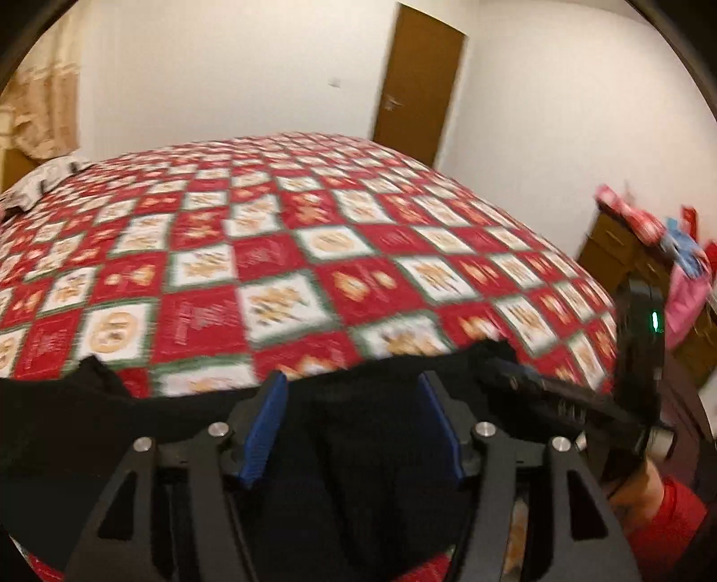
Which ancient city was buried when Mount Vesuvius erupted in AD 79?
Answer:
Pompeii was buried by the eruption of Mount Vesuvius.
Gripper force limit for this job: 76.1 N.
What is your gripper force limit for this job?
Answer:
76.1 N
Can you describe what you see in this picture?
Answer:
I see a bedroom with a large bed under a red and white checked cover, dark clothing laid along its near edge, a door at the back, and another gripper held by someone in red sleeves on the right.
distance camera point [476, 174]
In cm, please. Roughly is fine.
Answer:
~219 cm
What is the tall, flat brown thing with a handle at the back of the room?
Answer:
A door
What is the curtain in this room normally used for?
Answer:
Covering a window
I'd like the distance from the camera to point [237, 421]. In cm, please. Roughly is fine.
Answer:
~8 cm
